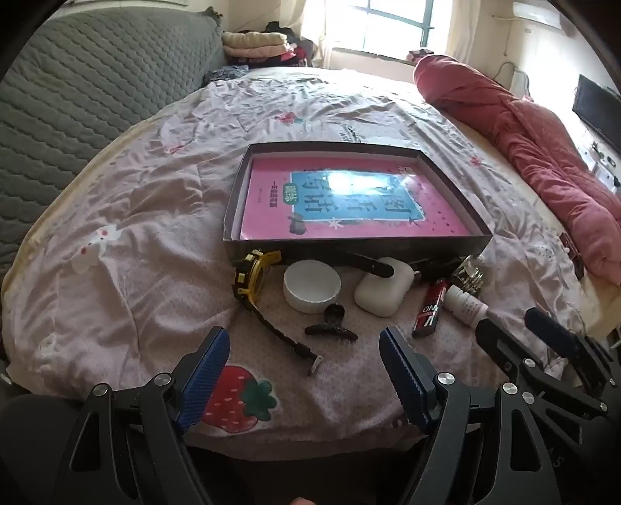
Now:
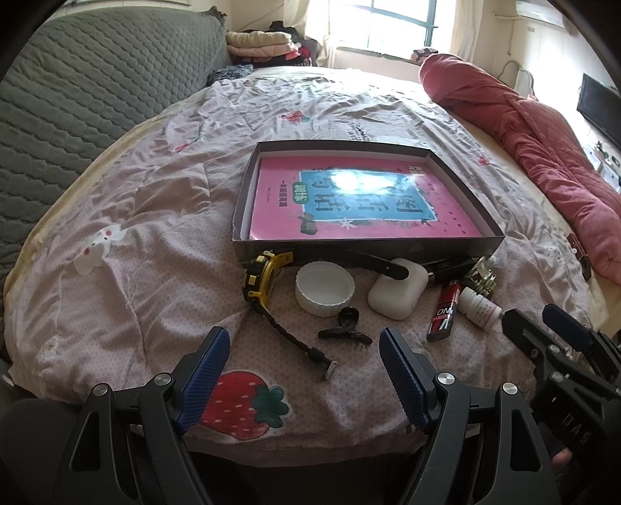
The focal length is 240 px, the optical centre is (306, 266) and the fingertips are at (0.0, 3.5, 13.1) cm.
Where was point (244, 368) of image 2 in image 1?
[234, 363]
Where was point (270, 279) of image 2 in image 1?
[259, 277]
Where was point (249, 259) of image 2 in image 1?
[239, 258]
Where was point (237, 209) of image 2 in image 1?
[228, 209]
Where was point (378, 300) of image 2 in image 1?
[364, 298]
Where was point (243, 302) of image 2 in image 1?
[233, 299]
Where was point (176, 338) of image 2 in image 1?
[170, 335]
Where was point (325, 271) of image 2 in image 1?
[312, 269]
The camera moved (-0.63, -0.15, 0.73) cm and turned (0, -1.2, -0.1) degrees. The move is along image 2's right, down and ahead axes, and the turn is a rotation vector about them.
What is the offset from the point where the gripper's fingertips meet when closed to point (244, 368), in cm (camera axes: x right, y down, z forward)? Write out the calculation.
Same point in image 1: (234, 363)
Lens distortion: small
Without the rotation = (234, 363) rotated by (0, 1.2, 0.1) degrees = (239, 362)
Parallax in y = 362 - 368 = -6 px, too small to triangulate
Depth: about 16.4 cm
Right of the camera: about -4.6 cm
Down from the camera: about 7.6 cm
From the fingertips = (right, down, depth) - fingertips = (-4.6, 7.6, 16.4) - (0.0, 3.5, 13.1) = (-4.6, 4.1, 3.3) cm
Between the fingers? no
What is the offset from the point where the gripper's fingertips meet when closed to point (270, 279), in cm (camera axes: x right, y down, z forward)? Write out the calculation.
Same point in image 1: (259, 277)
Lens distortion: small
Without the rotation = (259, 277) rotated by (0, 1.2, 0.1) degrees = (264, 277)
Parallax in x = 264 - 270 = -6 px, too small to triangulate
Depth: about 19.2 cm
Right of the camera = (x - centre x) * depth / focal length = (270 - 306) * 19.2 / 240 = -2.9 cm
Down from the camera = (y - centre y) * depth / focal length = (279 - 266) * 19.2 / 240 = 1.0 cm
From the fingertips = (right, down, depth) - fingertips = (-2.9, 1.0, 19.2) - (0.0, 3.5, 13.1) = (-2.9, -2.5, 6.1) cm
Between the fingers? no
